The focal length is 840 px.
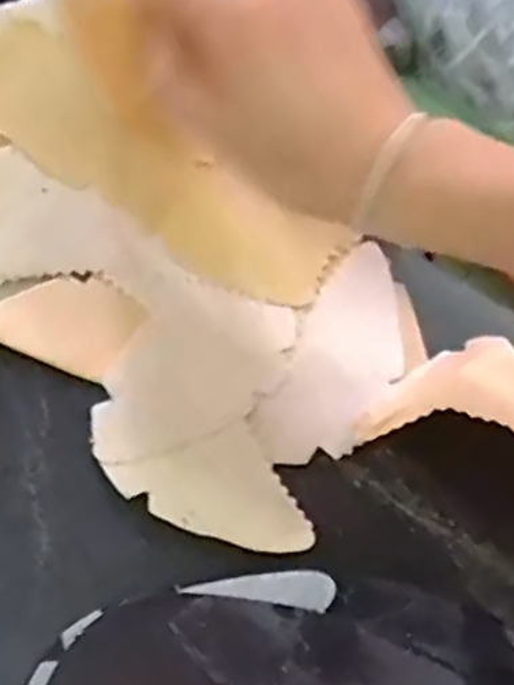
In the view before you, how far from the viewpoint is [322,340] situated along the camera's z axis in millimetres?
431

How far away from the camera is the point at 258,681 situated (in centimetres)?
32.3

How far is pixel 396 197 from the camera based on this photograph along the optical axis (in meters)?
0.337

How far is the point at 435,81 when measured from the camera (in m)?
0.530

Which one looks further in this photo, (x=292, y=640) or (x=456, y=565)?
(x=456, y=565)

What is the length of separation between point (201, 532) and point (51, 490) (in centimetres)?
7.3

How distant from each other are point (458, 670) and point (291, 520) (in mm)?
100

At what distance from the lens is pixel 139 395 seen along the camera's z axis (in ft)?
1.335

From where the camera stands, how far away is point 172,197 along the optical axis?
0.451 m

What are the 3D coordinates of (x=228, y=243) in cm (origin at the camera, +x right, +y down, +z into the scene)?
(-1.5, -4.9, 45.3)

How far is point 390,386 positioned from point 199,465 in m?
0.104

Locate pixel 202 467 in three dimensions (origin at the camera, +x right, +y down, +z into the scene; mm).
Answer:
(-26, 59, 390)

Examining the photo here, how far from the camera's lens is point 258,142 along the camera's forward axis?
1.124ft

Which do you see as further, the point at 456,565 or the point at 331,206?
the point at 456,565

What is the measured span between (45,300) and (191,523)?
0.137 m

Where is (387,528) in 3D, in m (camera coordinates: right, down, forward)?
(0.062, 0.089, 0.390)

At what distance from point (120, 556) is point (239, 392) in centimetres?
9.9

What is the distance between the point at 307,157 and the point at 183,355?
121mm

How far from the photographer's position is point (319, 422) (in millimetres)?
408

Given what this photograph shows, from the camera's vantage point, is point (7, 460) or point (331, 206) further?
point (7, 460)

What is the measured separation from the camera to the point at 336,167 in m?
0.345
